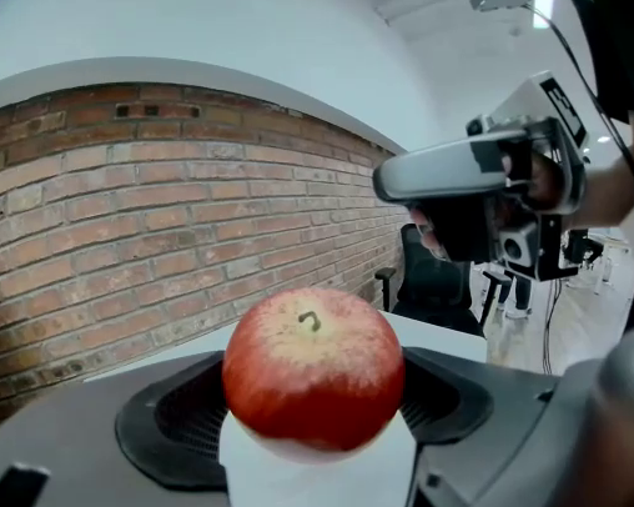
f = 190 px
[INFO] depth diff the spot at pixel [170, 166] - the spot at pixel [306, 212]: -31.8 centimetres
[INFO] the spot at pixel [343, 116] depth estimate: 63.9 centimetres
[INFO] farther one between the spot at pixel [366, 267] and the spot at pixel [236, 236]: the spot at pixel [366, 267]
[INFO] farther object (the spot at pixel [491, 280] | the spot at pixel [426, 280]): the spot at pixel [426, 280]
